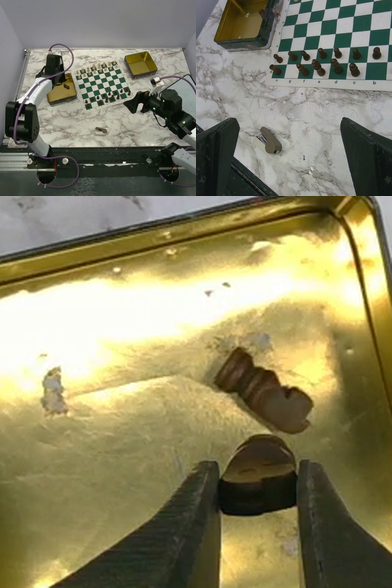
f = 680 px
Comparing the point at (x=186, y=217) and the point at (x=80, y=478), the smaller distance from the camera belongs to the point at (x=186, y=217).
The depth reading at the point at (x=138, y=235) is 22.9 centimeters.
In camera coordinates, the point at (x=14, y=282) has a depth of 26.1 centimeters.
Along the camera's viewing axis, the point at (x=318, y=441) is 25.7 centimeters out.
